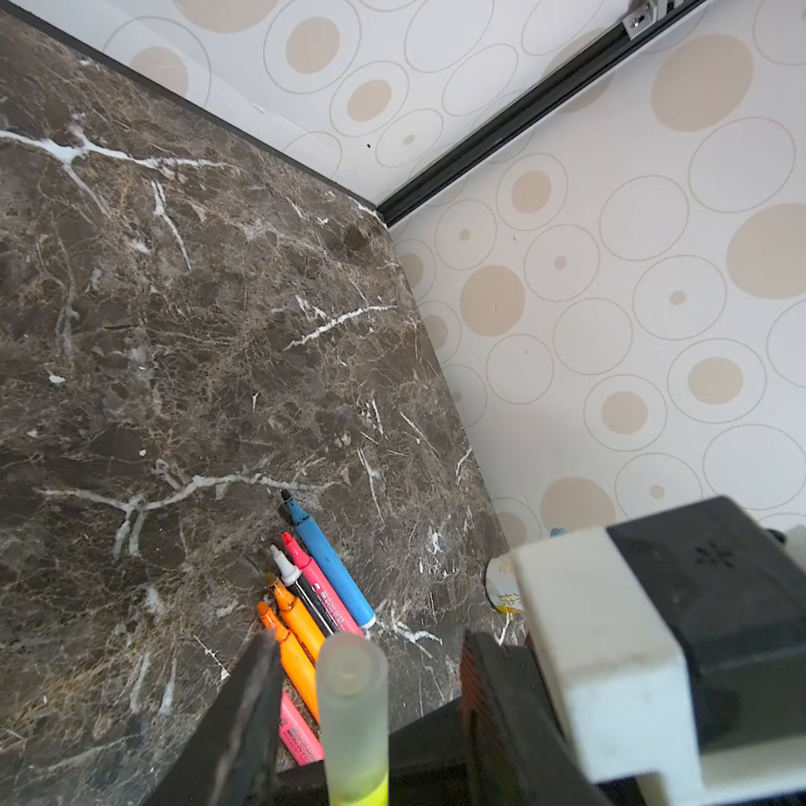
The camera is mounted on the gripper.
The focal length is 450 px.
Question: how far is the white cap at x=289, y=572 away from the gripper tips
Report lengths in cm. A rough figure will do.
Answer: About 23 centimeters

